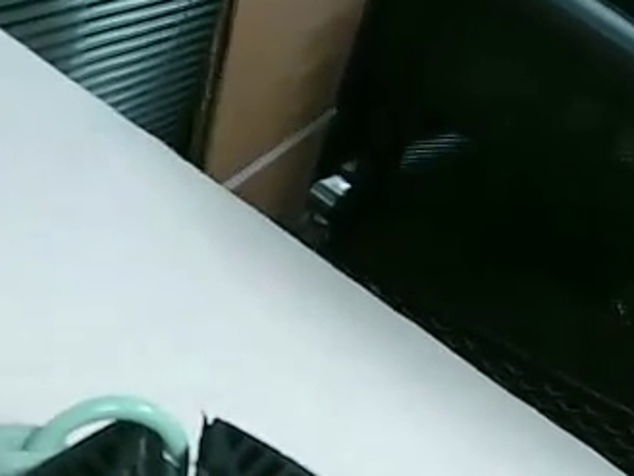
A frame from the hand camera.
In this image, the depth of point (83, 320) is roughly 42.8 centimeters.
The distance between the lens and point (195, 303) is 46.4 centimeters.
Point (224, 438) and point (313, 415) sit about 30.9 centimeters from each other.
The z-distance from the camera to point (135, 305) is 44.8 centimeters.
